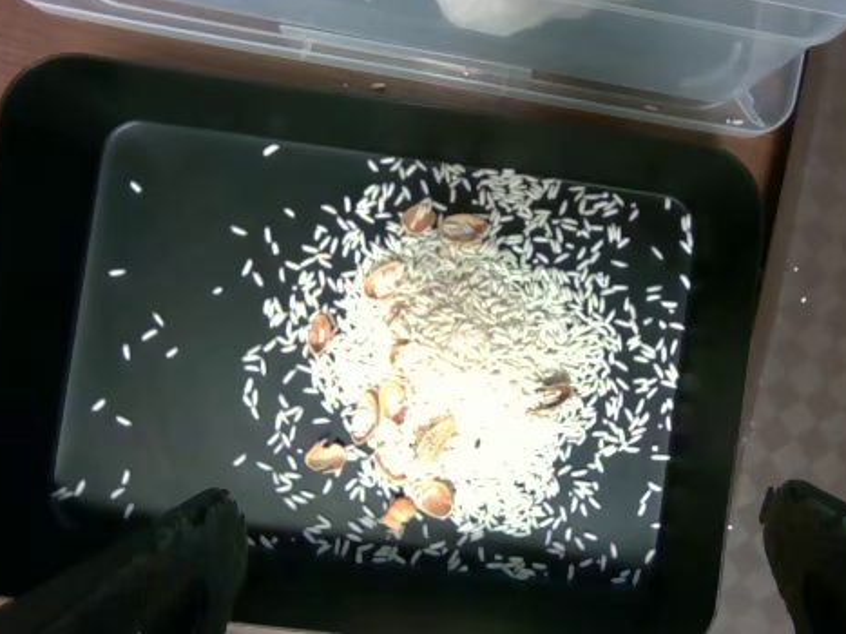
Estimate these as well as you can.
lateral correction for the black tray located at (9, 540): Left
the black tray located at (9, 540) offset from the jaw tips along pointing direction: 8.4cm
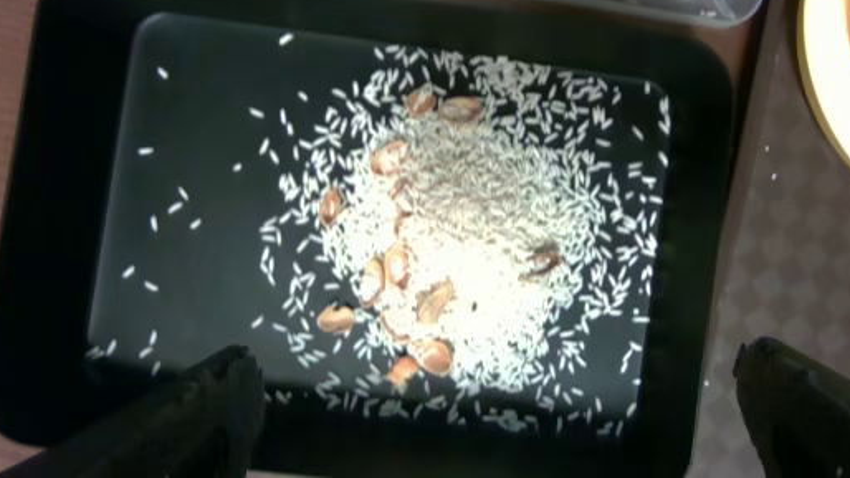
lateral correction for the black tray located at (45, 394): Left
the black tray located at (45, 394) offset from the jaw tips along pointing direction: 8.3cm
